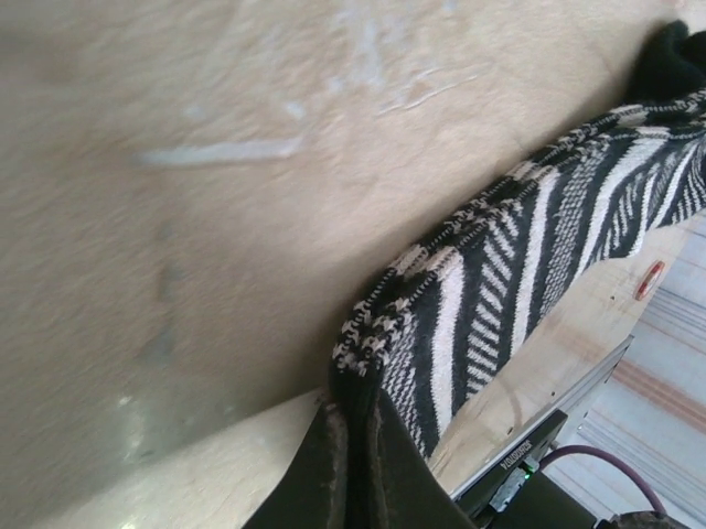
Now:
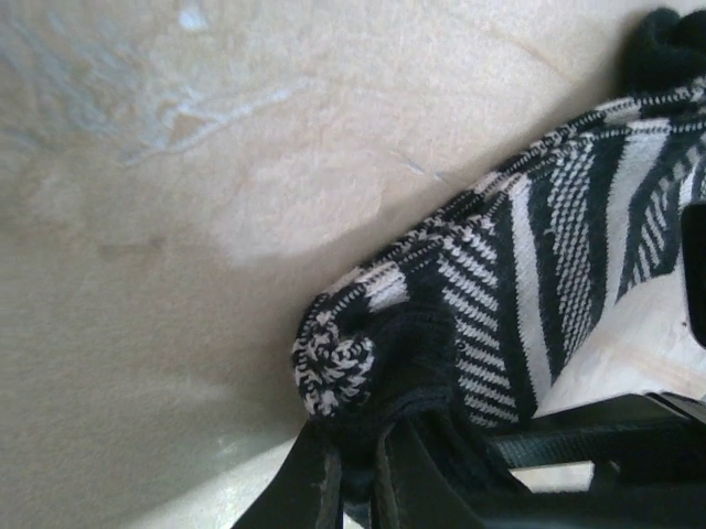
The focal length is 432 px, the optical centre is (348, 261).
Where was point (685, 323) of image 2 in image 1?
[613, 297]
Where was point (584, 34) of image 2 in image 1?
[625, 34]
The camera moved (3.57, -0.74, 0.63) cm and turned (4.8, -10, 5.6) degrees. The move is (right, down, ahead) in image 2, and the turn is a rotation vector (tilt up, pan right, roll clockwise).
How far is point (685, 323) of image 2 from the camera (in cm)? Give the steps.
Match in image 1: (613, 297)
Lens distortion: small
Corrected for the turn = (613, 297) rotated by (-4.8, 10, -5.6) degrees = (738, 307)
Parallax in x = 738 - 685 = 53 px
Pixels from centre = 738 - 348 = 390 px
Depth = (focal length · move right - pixels from centre · move ahead) / parallax = (432 · 3.57 - 390 · 0.63) / 53 = (1542.24 - 245.7) / 53 = 1296.54 / 53 = 24.5 cm
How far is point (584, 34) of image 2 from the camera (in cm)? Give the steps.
Match in image 1: (625, 34)
Lens distortion: small
Corrected for the turn = (625, 34) rotated by (-4.8, 10, -5.6) degrees = (704, 20)
Parallax in x = 704 - 584 = 120 px
Pixels from centre = 704 - 348 = 356 px
Depth = (focal length · move right - pixels from centre · move ahead) / parallax = (432 · 3.57 - 356 · 0.63) / 120 = (1542.24 - 224.28) / 120 = 1317.96 / 120 = 11.0 cm
